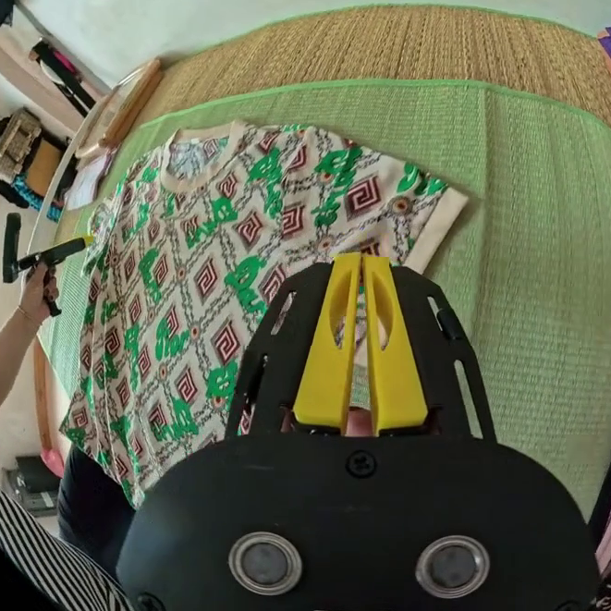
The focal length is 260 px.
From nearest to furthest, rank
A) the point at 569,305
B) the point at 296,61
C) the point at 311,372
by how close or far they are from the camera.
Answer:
the point at 311,372
the point at 569,305
the point at 296,61

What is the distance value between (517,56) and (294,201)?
404 mm

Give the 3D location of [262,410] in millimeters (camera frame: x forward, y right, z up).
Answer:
(67, -12, -28)

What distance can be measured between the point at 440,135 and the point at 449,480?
1.008 ft

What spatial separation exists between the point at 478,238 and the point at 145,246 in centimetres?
49.7

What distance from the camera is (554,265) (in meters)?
0.16

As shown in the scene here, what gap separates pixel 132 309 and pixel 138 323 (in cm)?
3.3

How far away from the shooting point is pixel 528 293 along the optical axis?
0.18 metres

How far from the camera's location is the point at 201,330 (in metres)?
0.33

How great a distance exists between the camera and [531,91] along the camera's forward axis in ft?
0.54

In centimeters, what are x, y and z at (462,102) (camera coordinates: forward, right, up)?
(20.5, 17.8, 24.1)

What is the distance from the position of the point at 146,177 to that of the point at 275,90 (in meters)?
0.32

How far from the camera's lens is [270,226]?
29.9 cm

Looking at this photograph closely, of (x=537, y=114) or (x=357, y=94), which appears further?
(x=357, y=94)

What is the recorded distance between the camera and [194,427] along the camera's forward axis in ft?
1.03

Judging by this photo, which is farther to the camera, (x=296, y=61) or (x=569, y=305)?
(x=296, y=61)

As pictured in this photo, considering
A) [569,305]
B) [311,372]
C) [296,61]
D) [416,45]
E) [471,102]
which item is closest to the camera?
[311,372]

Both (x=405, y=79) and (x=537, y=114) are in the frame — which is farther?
(x=405, y=79)

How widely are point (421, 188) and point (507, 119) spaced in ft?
0.50

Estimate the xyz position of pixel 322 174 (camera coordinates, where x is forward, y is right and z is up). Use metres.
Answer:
(0.275, 0.015, 0.150)

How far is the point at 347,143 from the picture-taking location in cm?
26.1

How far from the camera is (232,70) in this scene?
406mm

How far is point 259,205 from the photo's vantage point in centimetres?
31.1
